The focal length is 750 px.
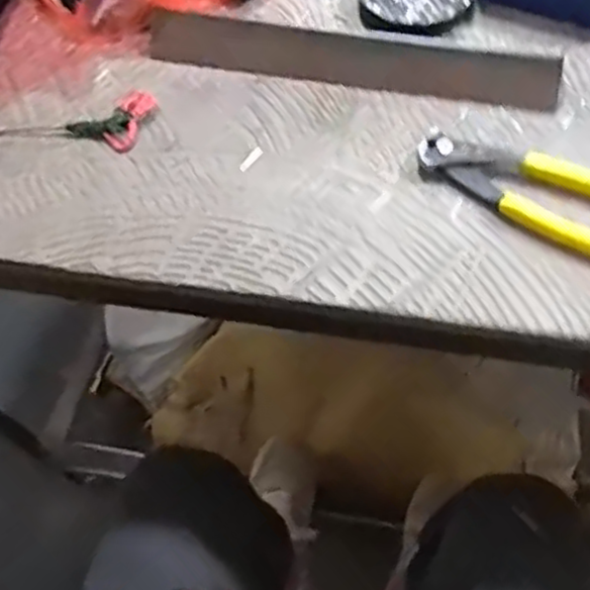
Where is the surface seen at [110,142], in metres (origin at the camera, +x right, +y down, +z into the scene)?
(-0.117, -0.100, 0.500)

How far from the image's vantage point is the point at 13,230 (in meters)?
0.480

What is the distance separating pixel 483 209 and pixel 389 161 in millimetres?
69

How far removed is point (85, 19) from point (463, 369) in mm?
645

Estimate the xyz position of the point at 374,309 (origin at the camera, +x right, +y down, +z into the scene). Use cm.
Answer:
(4.6, 0.7, 41.7)

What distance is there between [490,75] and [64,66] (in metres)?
0.306

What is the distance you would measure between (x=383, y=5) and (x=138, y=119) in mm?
194

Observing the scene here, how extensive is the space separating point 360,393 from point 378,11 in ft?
2.033

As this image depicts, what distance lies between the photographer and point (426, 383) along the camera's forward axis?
1.001m

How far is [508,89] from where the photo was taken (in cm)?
47.6

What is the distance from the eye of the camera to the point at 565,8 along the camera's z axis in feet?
1.660

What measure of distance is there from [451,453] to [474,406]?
7.3cm

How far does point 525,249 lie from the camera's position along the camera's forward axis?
42.0 centimetres

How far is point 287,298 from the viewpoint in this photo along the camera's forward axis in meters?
0.427

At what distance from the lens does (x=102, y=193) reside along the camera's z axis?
1.594 feet

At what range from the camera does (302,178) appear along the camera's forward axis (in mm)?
465

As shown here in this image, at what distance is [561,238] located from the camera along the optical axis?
0.420 metres

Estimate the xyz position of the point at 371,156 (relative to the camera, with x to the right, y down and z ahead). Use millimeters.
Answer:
(50, -89, 469)
